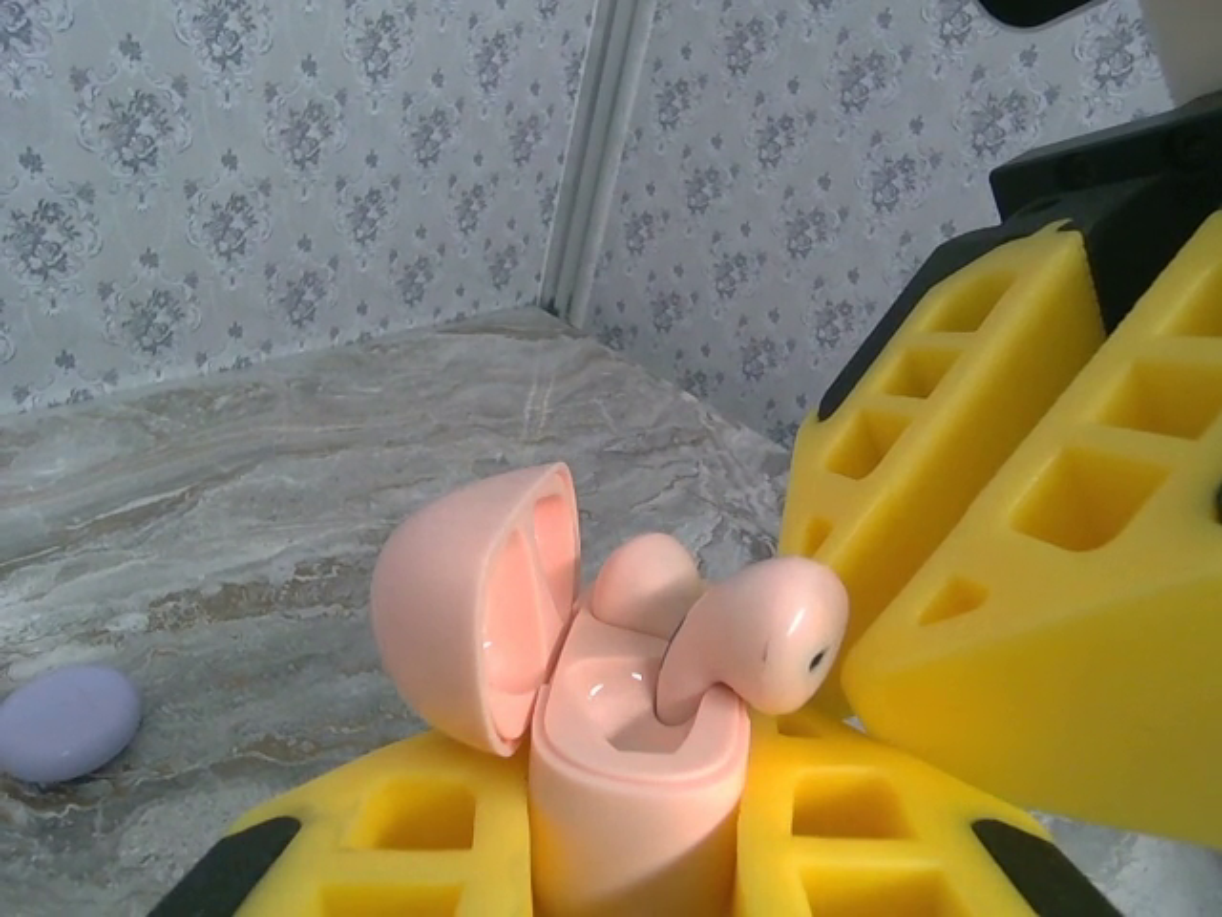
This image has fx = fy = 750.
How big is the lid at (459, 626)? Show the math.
True size ~ 2.5 cm
Edge pixels: (424, 718), (519, 470)
Apparent size = sqrt((519 - 424)**2 + (718 - 470)**2) = 266 px
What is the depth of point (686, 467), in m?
0.597
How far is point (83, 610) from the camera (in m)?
0.356
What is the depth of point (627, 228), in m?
0.787
